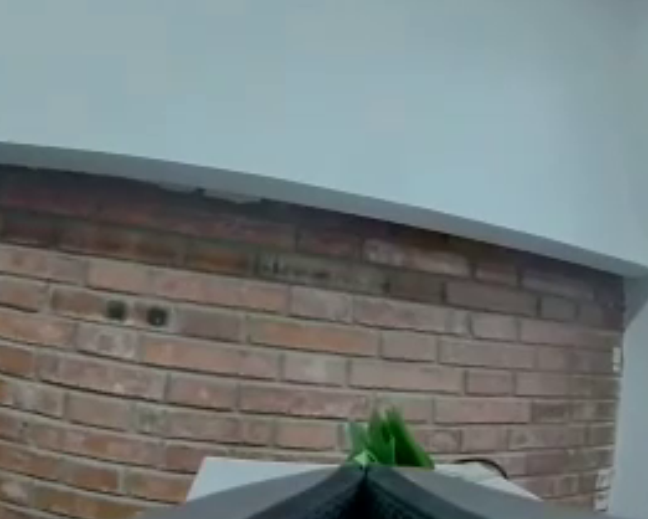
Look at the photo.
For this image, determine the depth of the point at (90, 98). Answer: Around 53 centimetres.
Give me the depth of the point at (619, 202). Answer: About 67 centimetres.
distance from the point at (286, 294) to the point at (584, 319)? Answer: I get 68 centimetres.
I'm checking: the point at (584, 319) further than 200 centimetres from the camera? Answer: No.
